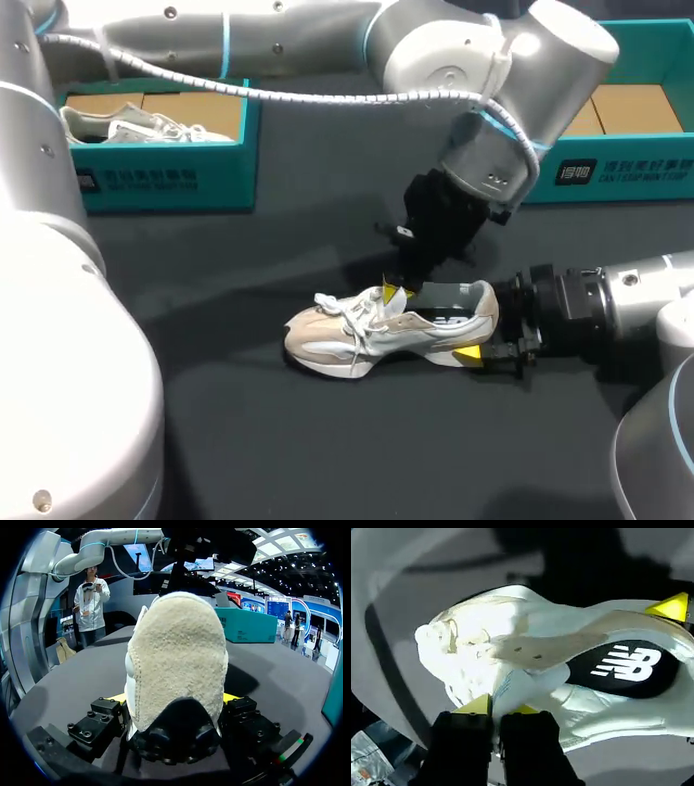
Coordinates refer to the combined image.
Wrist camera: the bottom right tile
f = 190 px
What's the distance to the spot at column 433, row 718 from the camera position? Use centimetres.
Approximately 35.2cm.
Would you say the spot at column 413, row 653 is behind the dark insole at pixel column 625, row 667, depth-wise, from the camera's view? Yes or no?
yes
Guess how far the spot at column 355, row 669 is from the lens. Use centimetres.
Somewhere near 47.8cm.
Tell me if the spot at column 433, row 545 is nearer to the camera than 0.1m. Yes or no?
no
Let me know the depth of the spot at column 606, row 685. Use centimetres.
15.5cm from the camera.
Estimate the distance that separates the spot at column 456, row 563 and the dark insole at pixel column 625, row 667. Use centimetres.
Close to 21.2cm.
